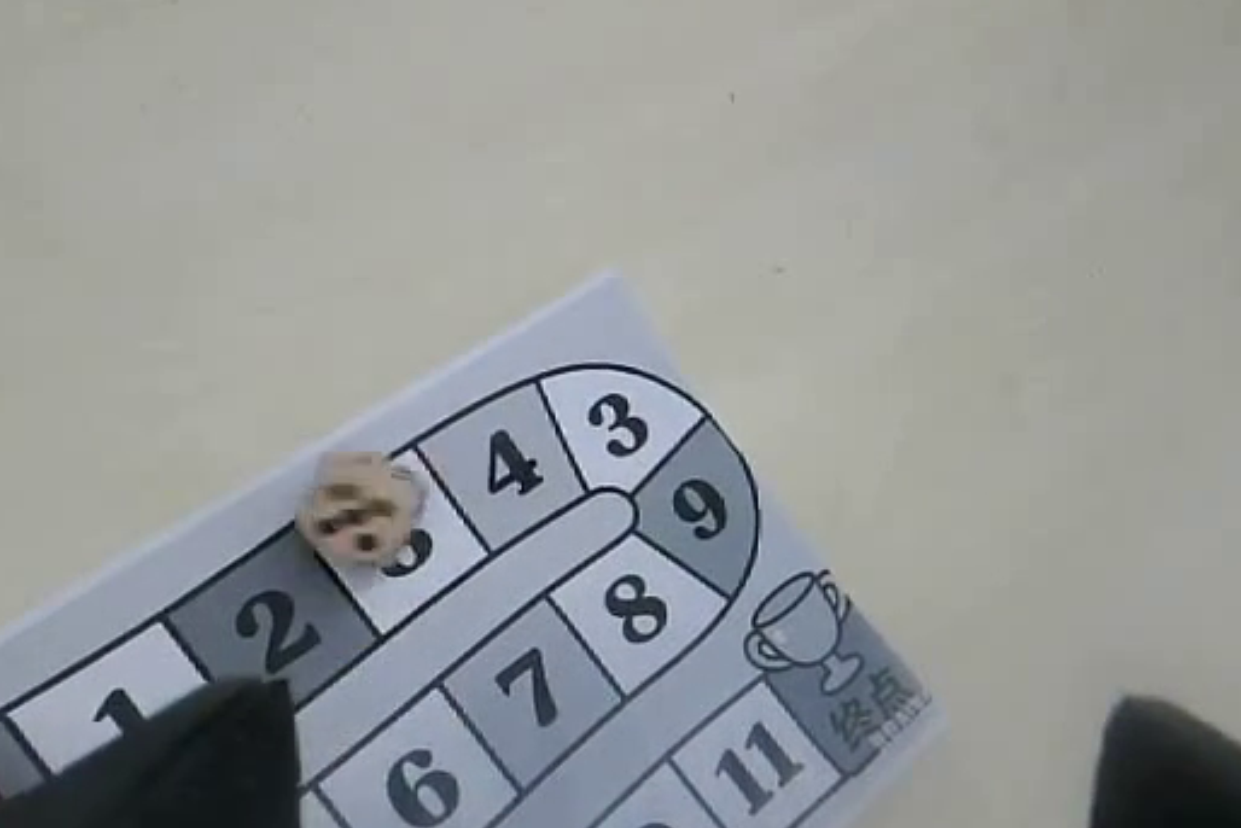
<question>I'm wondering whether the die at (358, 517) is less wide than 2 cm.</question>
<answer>nope</answer>
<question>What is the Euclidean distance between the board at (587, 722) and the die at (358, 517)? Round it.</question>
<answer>10 cm</answer>
